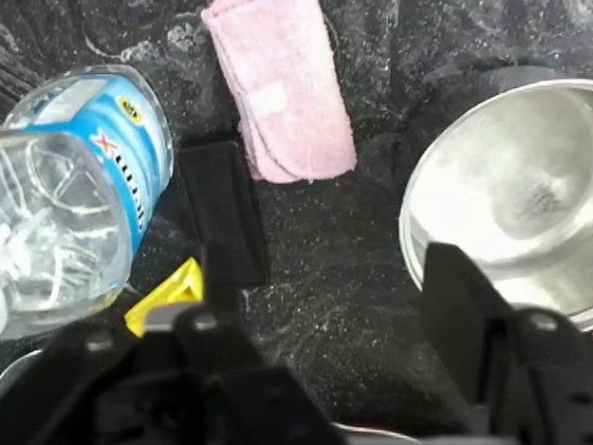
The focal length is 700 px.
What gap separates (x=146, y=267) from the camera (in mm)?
580

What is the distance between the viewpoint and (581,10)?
50.7cm

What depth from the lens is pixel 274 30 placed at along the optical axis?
47.9 cm

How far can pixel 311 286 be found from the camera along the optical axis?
0.598 metres

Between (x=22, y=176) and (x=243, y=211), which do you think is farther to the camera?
(x=243, y=211)

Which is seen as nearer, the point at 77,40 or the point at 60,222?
the point at 60,222

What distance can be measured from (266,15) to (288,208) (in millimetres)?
159

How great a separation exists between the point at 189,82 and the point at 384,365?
30.5cm

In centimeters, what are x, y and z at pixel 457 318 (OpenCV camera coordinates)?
(3.3, 2.0, 15.3)

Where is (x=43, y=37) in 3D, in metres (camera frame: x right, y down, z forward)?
(-0.189, -0.139, 0.499)

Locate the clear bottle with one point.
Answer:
(44, 189)

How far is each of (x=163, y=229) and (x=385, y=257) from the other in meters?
0.184

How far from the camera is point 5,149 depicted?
1.104 feet

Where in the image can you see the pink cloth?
(280, 80)

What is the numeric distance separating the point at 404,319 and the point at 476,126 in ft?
0.587

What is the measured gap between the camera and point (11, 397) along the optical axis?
9.9 cm

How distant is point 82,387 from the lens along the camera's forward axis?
0.336 feet

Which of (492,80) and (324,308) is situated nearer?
(492,80)

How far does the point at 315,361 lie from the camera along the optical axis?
632 millimetres
